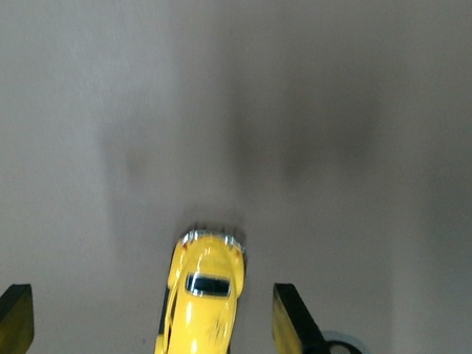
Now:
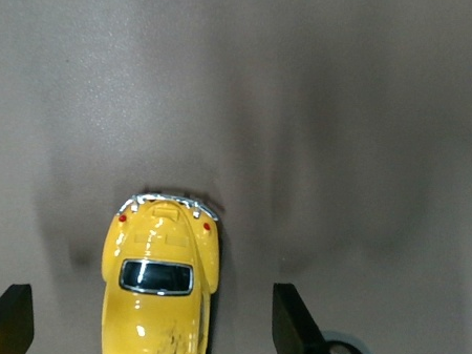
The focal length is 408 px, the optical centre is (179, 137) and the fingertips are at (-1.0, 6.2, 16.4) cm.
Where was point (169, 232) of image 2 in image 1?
[214, 257]
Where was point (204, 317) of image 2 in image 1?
[233, 312]
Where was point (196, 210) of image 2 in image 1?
[231, 244]
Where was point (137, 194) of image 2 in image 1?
[192, 230]
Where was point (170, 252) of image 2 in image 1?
[215, 269]
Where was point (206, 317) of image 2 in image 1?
[234, 312]
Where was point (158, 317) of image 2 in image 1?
[207, 311]
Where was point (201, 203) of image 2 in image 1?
[232, 235]
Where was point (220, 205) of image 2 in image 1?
[244, 237]
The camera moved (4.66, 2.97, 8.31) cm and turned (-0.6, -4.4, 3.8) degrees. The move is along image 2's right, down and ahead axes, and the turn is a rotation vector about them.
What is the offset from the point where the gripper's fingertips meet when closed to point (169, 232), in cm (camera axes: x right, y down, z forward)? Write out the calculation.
In image 1: (214, 257)
Lens distortion: small
With the camera's turn undone = (214, 257) rotated by (0.6, 4.4, -3.8) degrees = (253, 250)
Disparity in x = 253 - 169 = 84 px
Pixels from centre = 253 - 179 = 74 px
Depth = (focal length × move right - pixels from centre × move ahead) / disparity = (408 × 4.66 - 74 × 8.31) / 84 = (1901.28 - 614.94) / 84 = 1286.34 / 84 = 15.3 cm
Right of the camera = (x - centre x) × depth / focal length = (169 - 179) × 15.3 / 408 = -0.4 cm
Down from the camera = (y - centre y) × depth / focal length = (232 - 137) × 15.3 / 408 = 3.6 cm
From the fingertips = (right, down, depth) - fingertips = (-0.4, 3.6, 15.3) - (-1.0, 6.2, 16.4) = (0.6, -2.6, -1.1) cm
Between the fingers? no
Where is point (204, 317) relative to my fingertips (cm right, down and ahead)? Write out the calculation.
In image 1: (233, 312)
Lens distortion: small
With the camera's turn undone = (233, 312) rotated by (0.6, 4.4, -3.8) degrees = (276, 304)
Disparity in x = 276 - 204 = 72 px
Pixels from centre = 276 - 179 = 97 px
Depth = (focal length × move right - pixels from centre × move ahead) / disparity = (408 × 4.66 - 97 × 8.31) / 72 = (1901.28 - 806.07) / 72 = 1095.21 / 72 = 15.2 cm
Right of the camera = (x - centre x) × depth / focal length = (204 - 179) × 15.2 / 408 = 0.9 cm
Down from the camera = (y - centre y) × depth / focal length = (317 - 137) × 15.2 / 408 = 6.7 cm
From the fingertips = (right, down, depth) - fingertips = (0.9, 6.7, 15.2) - (-1.0, 6.2, 16.4) = (1.9, 0.5, -1.2) cm
Between the fingers? yes
